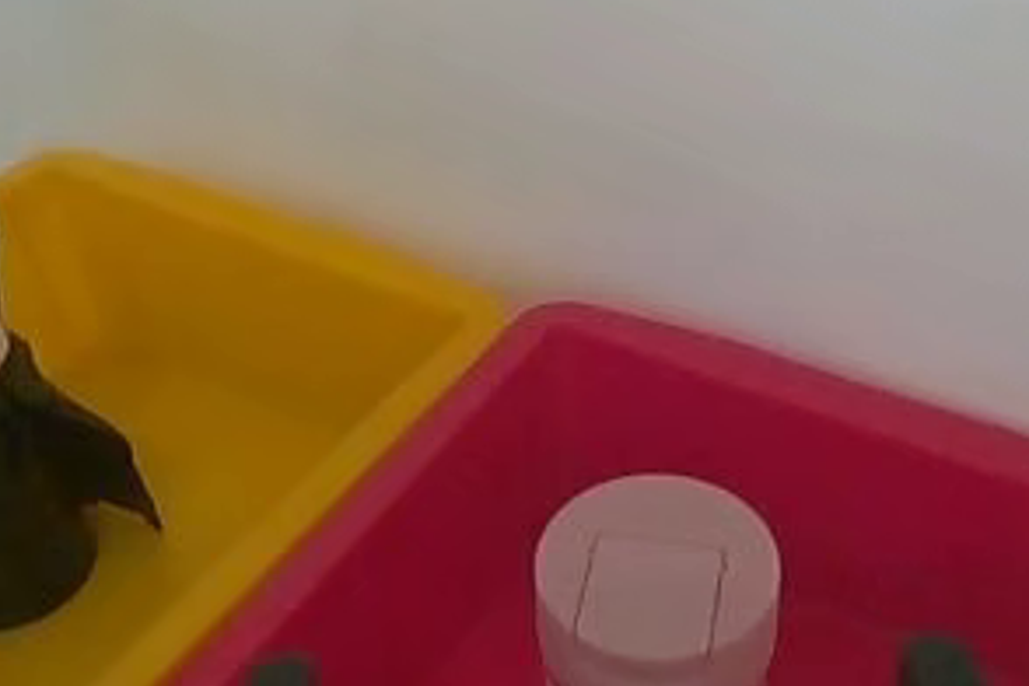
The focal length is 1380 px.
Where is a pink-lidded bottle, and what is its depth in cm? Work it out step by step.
Location: (659, 568)
Edge pixels: (547, 670), (764, 670)
Size in pixels = 764 − 547 = 217 px
Real size ≈ 4.3 cm
Distance from the camera = focal length × real size ÷ size in pixels = 1380 × 4.3 ÷ 217 = 27.3 cm
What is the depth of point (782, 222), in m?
0.327
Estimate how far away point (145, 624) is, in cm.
37.8
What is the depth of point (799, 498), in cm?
34.7
